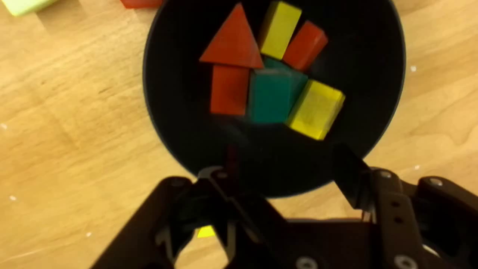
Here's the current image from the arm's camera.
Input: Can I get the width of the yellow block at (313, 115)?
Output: Roughly 1.3 inches.
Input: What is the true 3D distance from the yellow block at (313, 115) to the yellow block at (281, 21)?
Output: That's roughly 2.8 inches.
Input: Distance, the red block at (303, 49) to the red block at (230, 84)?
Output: Just about 2.4 inches.
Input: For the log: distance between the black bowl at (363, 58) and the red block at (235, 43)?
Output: ~3.8 inches
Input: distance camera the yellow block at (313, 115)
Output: It's roughly 8.3 inches from the lens.
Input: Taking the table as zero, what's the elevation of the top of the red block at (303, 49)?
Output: It reaches 1.3 inches.
